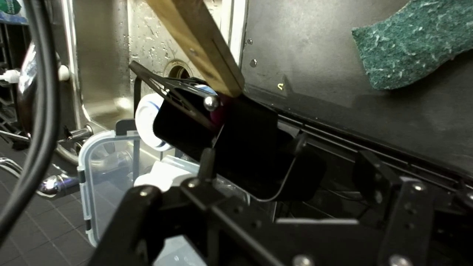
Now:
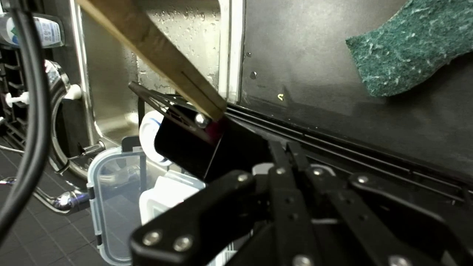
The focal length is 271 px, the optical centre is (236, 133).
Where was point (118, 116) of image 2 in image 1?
[107, 100]
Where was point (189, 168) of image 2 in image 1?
[190, 153]
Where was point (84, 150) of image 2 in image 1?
[71, 133]
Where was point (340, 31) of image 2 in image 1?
[345, 21]
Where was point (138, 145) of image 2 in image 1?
[133, 129]
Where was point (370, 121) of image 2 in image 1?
[370, 114]
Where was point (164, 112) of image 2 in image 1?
[165, 95]
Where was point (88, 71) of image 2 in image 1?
[78, 52]
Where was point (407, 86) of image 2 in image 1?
[410, 80]
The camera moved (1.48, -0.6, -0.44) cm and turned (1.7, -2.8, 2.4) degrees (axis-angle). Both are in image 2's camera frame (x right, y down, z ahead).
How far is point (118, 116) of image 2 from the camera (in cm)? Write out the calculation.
Same point in image 1: (107, 100)
Lens distortion: small
Without the rotation = (107, 100) rotated by (-1.7, 2.8, -2.4) degrees = (122, 114)
Parallax in x = 122 − 118 = 4 px, too small to triangulate
Depth by eye ≈ 81.4 cm
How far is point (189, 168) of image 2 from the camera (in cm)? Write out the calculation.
Same point in image 1: (190, 153)
Lens distortion: small
Without the rotation = (190, 153) rotated by (-1.7, 2.8, -2.4) degrees = (204, 163)
Parallax in x = 204 − 189 = 15 px
Pixels from centre = 204 − 236 = -32 px
Depth = (focal length × move right − pixels from centre × move ahead) / parallax = (271 × 1.48 − (-32) × (-0.44)) / 15 = (401.08 − 14.08) / 15 = 387 / 15 = 25.8 cm
